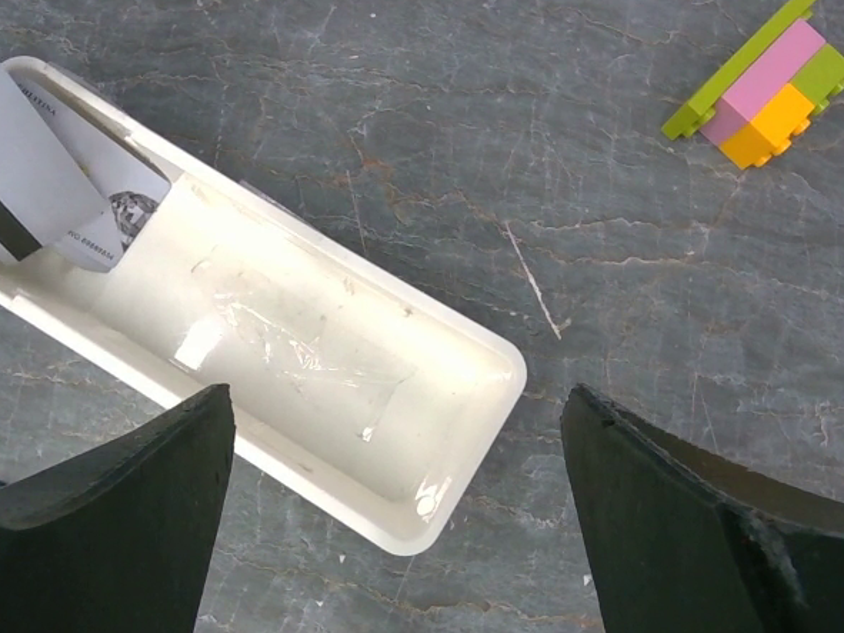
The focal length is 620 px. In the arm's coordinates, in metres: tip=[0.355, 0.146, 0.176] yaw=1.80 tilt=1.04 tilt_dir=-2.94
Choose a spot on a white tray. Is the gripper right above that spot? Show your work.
White tray: at (374, 382)
Where the gripper would land: (388, 410)
Error right in the picture ≈ -0.007 m
Error up in the picture ≈ 0.014 m
Picture right, in the arm's axes = (cos(yaw), sin(yaw)) = (cos(1.80), sin(1.80)) = (-0.227, 0.974)
Picture up, in the arm's axes = (-sin(yaw), cos(yaw)) = (-0.974, -0.227)
Move = error right × picture right + error up × picture up = -0.007 × (-0.227, 0.974) + 0.014 × (-0.974, -0.227) = (-0.012, -0.010) m
Target = tip + move = (0.355, 0.146) + (-0.012, -0.010) = (0.343, 0.136) m
Distance to move = √((-0.012)² + (-0.010)²) = 0.016 m
Lined up (within 0.02 m)? 0.016 < 0.02, so yes
